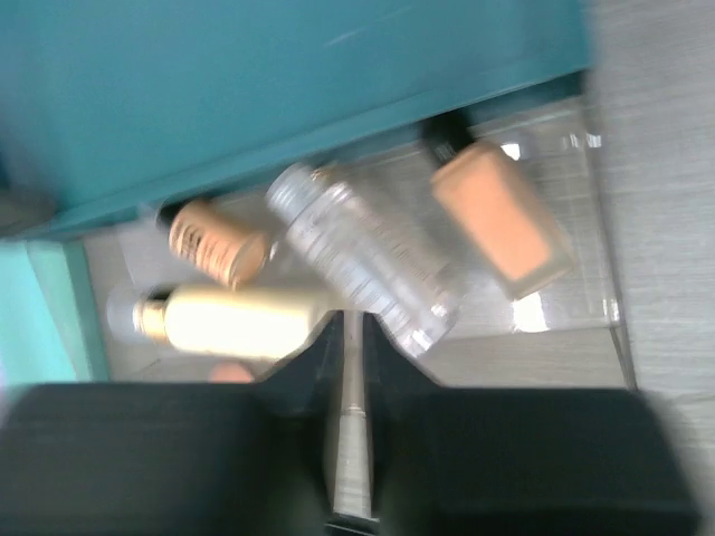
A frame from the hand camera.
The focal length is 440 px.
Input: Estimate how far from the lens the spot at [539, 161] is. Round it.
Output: approx. 0.28 m
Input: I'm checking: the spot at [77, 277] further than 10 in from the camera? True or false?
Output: true
